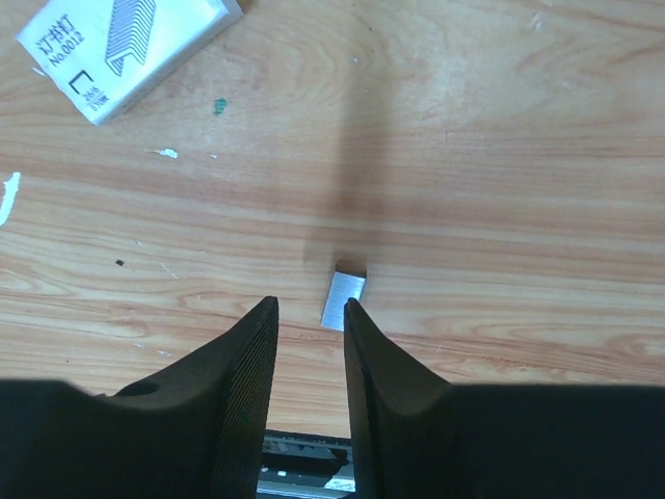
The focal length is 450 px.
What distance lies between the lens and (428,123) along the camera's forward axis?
5.63 inches

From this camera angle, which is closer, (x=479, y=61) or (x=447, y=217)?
(x=479, y=61)

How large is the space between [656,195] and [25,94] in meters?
0.21

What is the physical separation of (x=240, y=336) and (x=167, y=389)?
0.03m

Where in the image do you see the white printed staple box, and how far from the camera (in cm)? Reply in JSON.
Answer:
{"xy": [125, 47], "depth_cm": 12.0}

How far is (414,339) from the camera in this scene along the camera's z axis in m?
0.19

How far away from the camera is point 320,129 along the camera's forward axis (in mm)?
146

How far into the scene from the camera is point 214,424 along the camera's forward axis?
0.07 m

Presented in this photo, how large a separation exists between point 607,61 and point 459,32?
45mm

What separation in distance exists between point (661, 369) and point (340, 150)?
16.4 cm

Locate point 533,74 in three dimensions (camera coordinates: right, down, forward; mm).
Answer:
(61, -53, 134)

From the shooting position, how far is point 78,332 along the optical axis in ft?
0.64

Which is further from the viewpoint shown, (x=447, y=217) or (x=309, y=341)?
(x=309, y=341)

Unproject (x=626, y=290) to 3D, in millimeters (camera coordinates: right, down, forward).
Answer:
(112, 16, 170)

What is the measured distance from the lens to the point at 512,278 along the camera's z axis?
0.557 ft

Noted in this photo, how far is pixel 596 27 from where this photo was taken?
12.7 cm

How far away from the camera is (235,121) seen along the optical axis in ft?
0.48

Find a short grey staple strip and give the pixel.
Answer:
(341, 297)

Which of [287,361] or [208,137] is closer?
[208,137]
